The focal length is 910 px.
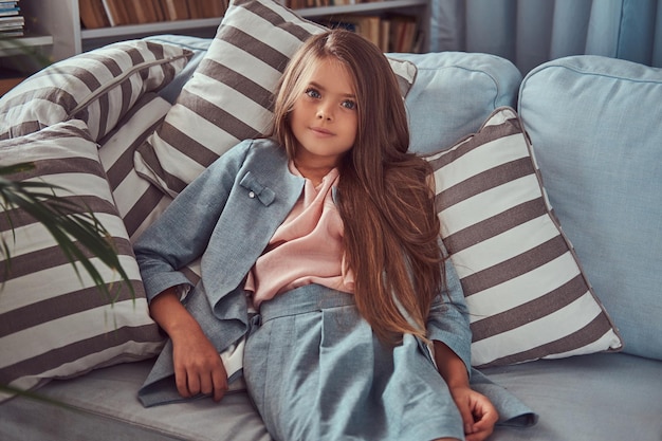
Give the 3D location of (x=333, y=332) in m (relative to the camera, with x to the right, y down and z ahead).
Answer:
(0.00, 0.17, 1.37)

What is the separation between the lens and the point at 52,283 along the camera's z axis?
1.31m

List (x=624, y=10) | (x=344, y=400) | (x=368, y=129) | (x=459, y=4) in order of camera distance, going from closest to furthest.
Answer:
(x=344, y=400) → (x=368, y=129) → (x=624, y=10) → (x=459, y=4)

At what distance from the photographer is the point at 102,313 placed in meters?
1.32

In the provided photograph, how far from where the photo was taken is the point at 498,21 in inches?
97.1

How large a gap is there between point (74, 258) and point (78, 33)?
1.17 metres

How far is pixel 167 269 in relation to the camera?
4.83 ft

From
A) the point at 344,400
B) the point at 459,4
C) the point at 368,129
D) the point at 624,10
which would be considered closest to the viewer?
the point at 344,400

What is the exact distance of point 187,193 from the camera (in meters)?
1.55

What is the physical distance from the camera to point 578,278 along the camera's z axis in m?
1.49

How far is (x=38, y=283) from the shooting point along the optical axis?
4.26ft

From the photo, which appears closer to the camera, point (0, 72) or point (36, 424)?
point (36, 424)

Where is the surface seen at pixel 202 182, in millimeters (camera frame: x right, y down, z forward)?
(-220, -65, 1562)

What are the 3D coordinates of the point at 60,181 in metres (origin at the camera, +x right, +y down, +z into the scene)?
(-0.41, -0.06, 1.38)

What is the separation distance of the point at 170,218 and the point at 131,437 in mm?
390

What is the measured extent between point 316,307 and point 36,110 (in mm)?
588

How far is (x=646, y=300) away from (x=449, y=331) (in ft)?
1.15

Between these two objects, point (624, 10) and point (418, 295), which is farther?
point (624, 10)

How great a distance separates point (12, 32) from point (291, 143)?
41.1 inches

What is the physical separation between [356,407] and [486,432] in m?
0.19

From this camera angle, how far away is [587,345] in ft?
4.79

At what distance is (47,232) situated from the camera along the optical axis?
1326 mm

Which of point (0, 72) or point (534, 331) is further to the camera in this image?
point (0, 72)
